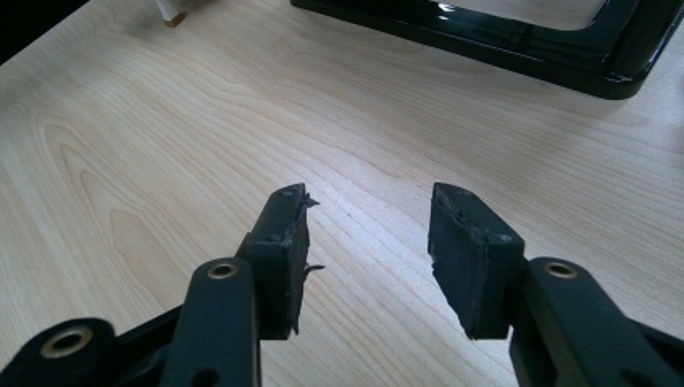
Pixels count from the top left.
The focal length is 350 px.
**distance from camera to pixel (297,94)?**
9.9in

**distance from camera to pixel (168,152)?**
10.1in

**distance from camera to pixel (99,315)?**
8.0in

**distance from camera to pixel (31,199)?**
10.6in

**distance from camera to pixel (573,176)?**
6.8in

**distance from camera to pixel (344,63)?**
10.0in

